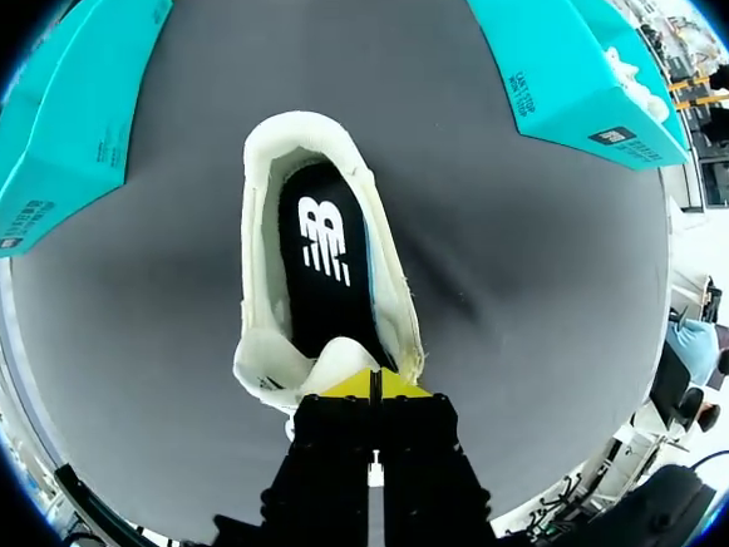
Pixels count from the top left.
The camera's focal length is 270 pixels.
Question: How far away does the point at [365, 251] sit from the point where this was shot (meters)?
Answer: About 0.164 metres.

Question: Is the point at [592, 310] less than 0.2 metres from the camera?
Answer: No.

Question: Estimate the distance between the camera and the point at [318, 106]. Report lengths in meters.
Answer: About 0.192 metres.

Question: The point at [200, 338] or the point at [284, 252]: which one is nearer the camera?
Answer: The point at [284, 252].

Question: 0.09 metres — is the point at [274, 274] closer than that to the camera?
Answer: No.

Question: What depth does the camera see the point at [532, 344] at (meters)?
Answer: About 0.248 metres.

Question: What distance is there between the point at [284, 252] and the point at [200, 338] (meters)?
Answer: About 0.121 metres.

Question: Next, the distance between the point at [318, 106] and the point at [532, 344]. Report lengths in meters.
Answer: About 0.327 metres.

